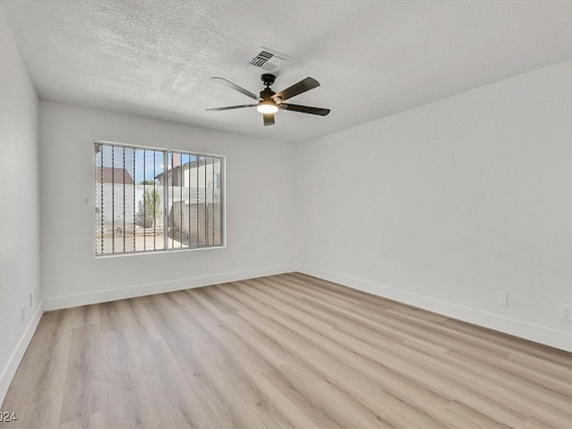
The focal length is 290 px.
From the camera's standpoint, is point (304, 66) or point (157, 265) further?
point (157, 265)

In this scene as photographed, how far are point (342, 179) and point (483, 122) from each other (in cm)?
219

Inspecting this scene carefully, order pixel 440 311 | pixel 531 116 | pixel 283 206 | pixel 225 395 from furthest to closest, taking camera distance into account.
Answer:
pixel 283 206, pixel 440 311, pixel 531 116, pixel 225 395

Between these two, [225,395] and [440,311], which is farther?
[440,311]

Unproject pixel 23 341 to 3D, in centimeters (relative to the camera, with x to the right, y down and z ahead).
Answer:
(-230, 111, 251)

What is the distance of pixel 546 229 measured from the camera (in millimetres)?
2845

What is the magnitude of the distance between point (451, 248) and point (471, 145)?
1231mm

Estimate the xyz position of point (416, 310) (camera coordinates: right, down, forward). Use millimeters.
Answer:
(1665, 1230, 3742)

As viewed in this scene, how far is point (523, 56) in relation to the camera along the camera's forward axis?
2635 millimetres

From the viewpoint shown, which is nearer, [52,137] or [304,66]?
[304,66]

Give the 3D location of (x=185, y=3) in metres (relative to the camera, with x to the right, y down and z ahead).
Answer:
(-0.67, -1.41, 1.93)

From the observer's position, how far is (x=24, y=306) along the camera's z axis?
2.63 metres

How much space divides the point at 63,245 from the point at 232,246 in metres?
2.43

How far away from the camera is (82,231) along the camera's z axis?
12.6 ft

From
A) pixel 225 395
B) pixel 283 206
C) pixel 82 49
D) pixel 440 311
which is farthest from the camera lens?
pixel 283 206

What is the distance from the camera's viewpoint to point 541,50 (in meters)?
2.54

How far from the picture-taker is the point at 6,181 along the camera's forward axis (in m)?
2.08

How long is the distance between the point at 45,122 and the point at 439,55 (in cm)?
450

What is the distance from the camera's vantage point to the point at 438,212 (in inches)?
145

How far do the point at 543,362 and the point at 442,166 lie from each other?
2192 millimetres

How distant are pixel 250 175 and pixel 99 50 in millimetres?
3162

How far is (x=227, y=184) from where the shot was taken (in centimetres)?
512

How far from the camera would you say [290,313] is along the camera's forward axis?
3603 millimetres
